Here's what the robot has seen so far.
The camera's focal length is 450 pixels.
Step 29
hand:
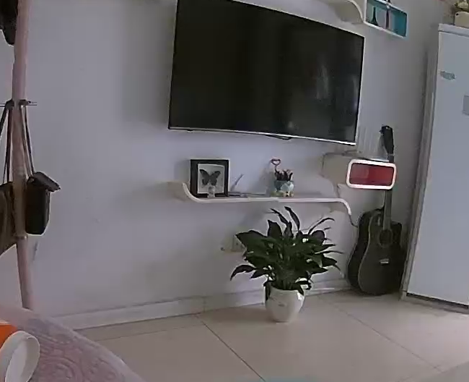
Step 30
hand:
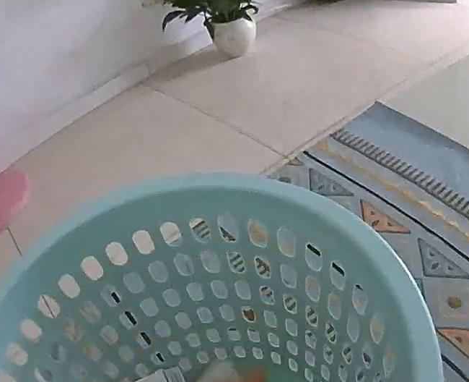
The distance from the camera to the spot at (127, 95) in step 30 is 6ft.
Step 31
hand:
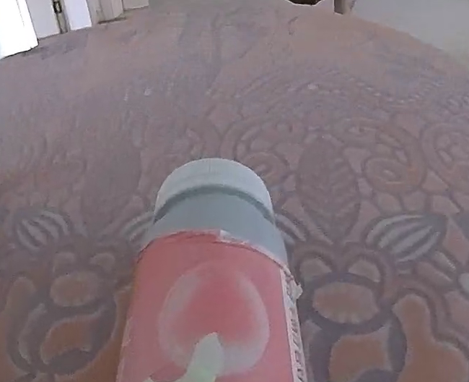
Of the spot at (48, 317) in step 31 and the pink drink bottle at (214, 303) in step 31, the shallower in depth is the pink drink bottle at (214, 303) in step 31.
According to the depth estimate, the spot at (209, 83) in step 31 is 1ft from the camera.
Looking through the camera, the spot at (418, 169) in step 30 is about 2ft away.
